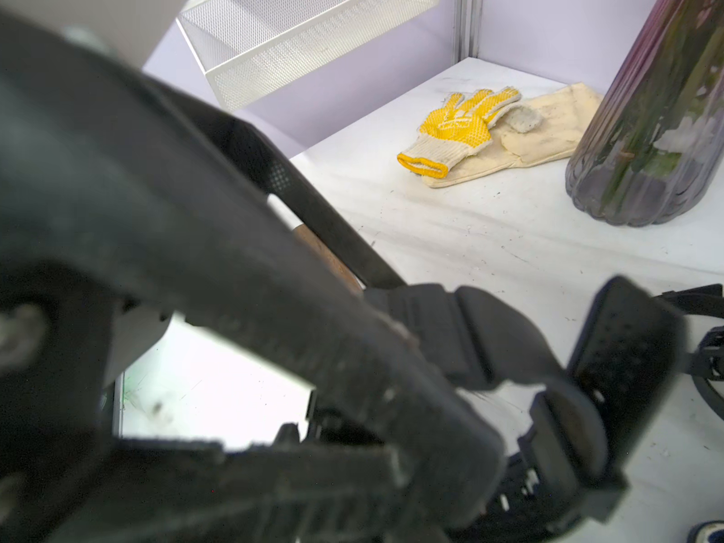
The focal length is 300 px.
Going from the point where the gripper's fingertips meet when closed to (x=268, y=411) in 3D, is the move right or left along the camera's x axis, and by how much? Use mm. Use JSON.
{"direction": "left", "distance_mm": 78}

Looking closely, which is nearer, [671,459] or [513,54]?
[671,459]

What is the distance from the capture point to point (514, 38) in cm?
53.3

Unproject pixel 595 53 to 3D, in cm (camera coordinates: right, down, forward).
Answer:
(31.4, -27.7, 44.7)

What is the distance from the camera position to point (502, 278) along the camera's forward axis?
1.035 feet

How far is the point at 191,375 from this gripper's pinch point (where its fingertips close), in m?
0.286

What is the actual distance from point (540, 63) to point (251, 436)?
640 mm

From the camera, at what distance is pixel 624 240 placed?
31.5 cm

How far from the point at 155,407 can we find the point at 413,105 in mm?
560

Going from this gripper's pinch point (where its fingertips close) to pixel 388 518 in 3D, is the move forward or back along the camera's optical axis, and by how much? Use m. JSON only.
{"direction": "back", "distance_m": 0.050}

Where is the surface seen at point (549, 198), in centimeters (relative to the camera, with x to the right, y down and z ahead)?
(20.5, -7.5, 36.2)

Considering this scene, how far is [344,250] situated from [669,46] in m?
0.299

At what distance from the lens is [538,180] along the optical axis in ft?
1.249

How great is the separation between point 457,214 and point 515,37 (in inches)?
14.47

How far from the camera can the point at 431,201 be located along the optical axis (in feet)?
1.299

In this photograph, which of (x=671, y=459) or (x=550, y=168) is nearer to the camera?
(x=671, y=459)

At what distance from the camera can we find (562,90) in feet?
1.504

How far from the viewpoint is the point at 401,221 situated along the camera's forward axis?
1.268ft

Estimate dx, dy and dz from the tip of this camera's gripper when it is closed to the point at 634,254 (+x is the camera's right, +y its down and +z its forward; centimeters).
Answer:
(25.4, -6.3, 20.9)

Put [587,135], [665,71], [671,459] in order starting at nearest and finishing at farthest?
1. [671,459]
2. [665,71]
3. [587,135]

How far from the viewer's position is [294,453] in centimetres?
4.4

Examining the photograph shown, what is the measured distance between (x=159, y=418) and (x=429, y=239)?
13.32 inches

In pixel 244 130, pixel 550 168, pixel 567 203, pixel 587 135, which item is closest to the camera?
pixel 244 130

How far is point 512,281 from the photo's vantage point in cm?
31.1

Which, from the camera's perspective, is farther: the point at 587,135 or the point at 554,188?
the point at 554,188

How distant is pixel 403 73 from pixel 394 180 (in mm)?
282

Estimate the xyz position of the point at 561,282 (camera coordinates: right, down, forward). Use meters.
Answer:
(0.180, 0.009, 0.302)
